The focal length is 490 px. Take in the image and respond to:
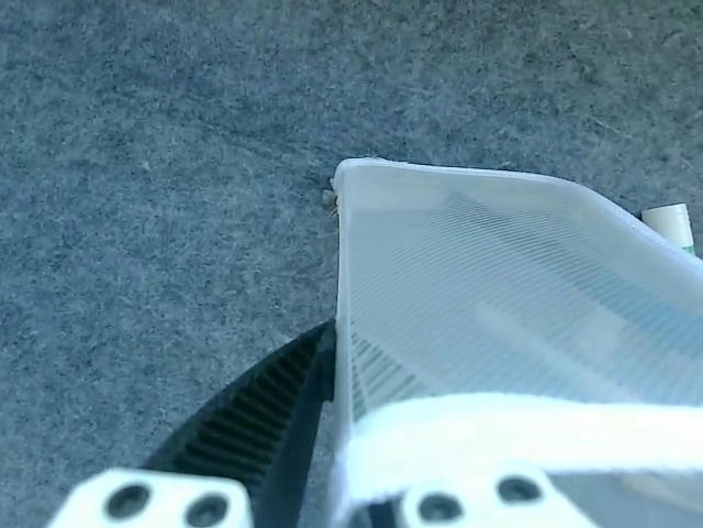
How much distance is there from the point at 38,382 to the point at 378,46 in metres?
0.238

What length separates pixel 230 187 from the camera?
0.249 m

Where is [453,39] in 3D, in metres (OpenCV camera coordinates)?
(0.049, -0.119, 0.251)

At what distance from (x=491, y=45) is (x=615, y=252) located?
120 millimetres

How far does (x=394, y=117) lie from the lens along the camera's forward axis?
0.250 m

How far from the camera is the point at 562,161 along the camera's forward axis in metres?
0.252

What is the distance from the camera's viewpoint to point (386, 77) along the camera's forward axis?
250 millimetres

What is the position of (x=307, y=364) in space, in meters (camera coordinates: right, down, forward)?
(-0.012, 0.022, 0.120)

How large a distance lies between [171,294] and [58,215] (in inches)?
2.68

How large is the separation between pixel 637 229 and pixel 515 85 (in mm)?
95

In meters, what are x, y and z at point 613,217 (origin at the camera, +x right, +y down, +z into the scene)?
(0.130, -0.029, 0.251)

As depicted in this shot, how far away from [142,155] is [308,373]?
0.182m

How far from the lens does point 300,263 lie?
0.250 metres

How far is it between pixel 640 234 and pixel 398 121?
13.5 centimetres

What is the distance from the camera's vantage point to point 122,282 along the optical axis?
0.248 metres

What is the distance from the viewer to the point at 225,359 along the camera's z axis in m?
0.249

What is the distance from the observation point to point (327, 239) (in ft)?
0.819

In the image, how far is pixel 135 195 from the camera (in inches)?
9.77
